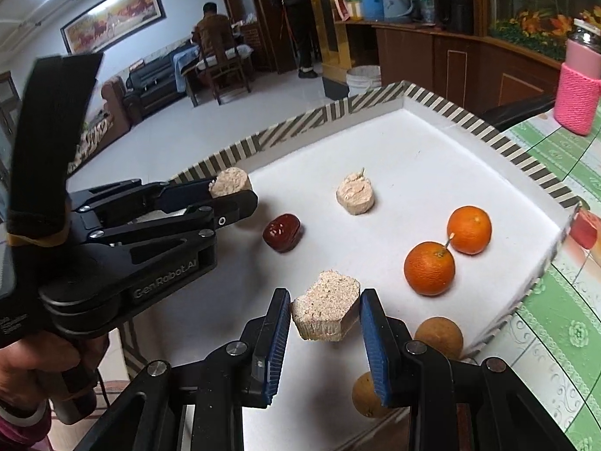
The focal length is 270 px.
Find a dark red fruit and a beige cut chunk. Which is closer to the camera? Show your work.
Dark red fruit: pixel (280, 233), depth: about 17.9 cm
Beige cut chunk: pixel (323, 314), depth: about 10.8 cm
Compare the depths: 10.8 < 17.9
Closer: beige cut chunk
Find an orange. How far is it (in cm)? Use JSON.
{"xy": [430, 266], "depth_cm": 13.7}
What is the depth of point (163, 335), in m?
0.157
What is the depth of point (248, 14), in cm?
307.4
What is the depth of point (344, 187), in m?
0.196
